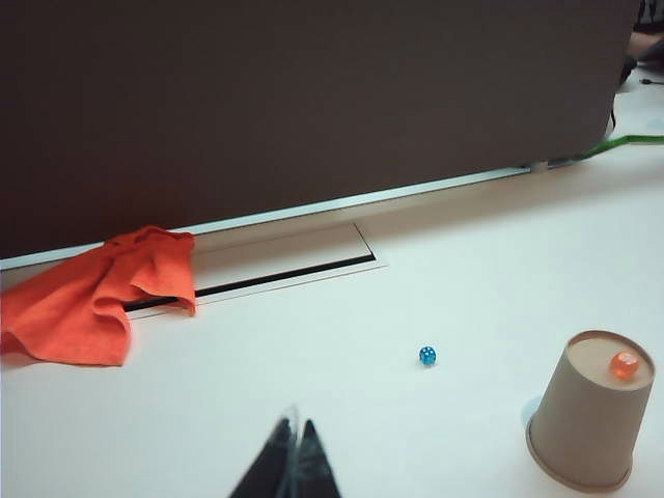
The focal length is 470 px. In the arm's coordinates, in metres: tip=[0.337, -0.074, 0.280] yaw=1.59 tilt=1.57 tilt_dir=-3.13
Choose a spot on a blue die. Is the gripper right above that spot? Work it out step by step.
Blue die: pixel (427, 356)
Where the gripper would land: below the picture
Error right in the picture ≈ 0.063 m
Error up in the picture ≈ 0.262 m
Picture right, in the arm's axes = (cos(yaw), sin(yaw)) = (cos(1.59), sin(1.59)) = (-0.019, 1.000)
Picture up, in the arm's axes = (-sin(yaw), cos(yaw)) = (-1.000, -0.019)
Move = error right × picture right + error up × picture up = 0.063 × (-0.019, 1.000) + 0.262 × (-1.000, -0.019) = (-0.263, 0.058) m
New position = tip + move = (0.337, -0.074) + (-0.263, 0.058) = (0.074, -0.016) m
Distance to move = √((-0.263)² + 0.058²) = 0.269 m
Lined up (within 0.02 m)? 0.269 ≥ 0.02, so no
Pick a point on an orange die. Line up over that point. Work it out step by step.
Orange die: pixel (625, 365)
Where the gripper would land: below the picture
Error right in the picture ≈ 0.171 m
Error up in the picture ≈ 0.161 m
Picture right, in the arm's axes = (cos(yaw), sin(yaw)) = (cos(1.59), sin(1.59)) = (-0.019, 1.000)
Picture up, in the arm's axes = (-sin(yaw), cos(yaw)) = (-1.000, -0.019)
Move = error right × picture right + error up × picture up = 0.171 × (-0.019, 1.000) + 0.161 × (-1.000, -0.019) = (-0.164, 0.168) m
New position = tip + move = (0.337, -0.074) + (-0.164, 0.168) = (0.173, 0.094) m
Distance to move = √((-0.164)² + 0.168²) = 0.235 m
Lined up before the move (within 0.02 m)? 0.235 ≥ 0.02, so no
